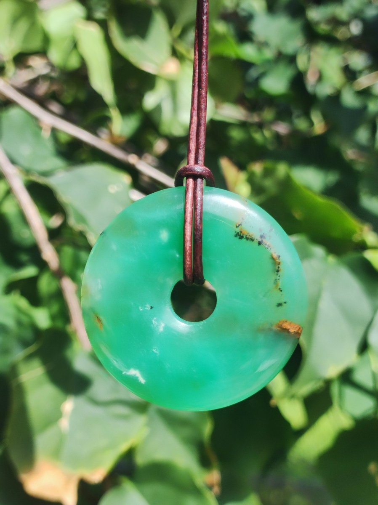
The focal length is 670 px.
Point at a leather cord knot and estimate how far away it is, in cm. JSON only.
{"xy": [194, 174], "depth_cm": 13.0}
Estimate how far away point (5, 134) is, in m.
0.234
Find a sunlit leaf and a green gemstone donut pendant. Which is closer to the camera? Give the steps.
Sunlit leaf: at (98, 65), depth ≈ 21.5 cm
Green gemstone donut pendant: at (174, 340), depth ≈ 13.0 cm
Depths: 13.0 < 21.5
Closer: green gemstone donut pendant
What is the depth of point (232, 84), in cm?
23.5
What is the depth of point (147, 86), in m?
0.221
